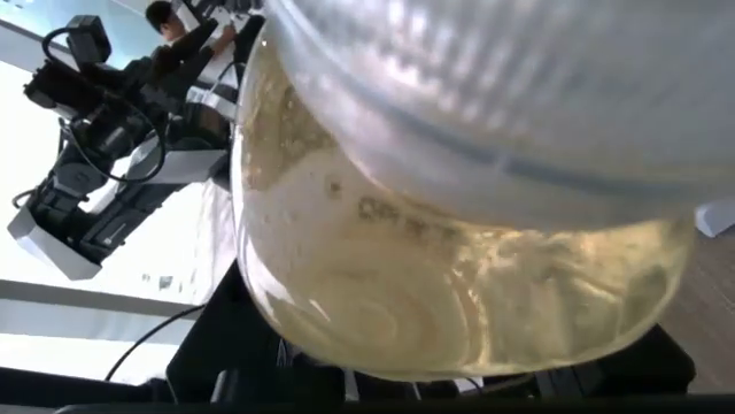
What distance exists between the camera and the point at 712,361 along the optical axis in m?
0.258

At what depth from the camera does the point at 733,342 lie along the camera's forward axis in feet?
0.830
